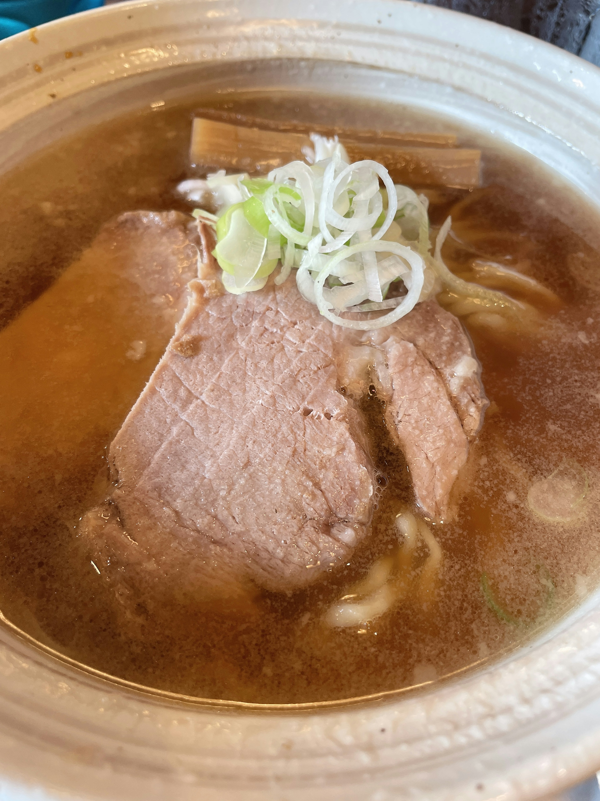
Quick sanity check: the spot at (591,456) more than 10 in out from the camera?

No.

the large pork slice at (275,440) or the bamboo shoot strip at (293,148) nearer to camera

The large pork slice.

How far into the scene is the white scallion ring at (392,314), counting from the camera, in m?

0.148 m.

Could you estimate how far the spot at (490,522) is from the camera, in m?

0.140 m.

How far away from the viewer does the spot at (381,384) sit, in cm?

14.8 cm.

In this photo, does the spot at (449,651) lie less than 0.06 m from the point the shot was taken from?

No.

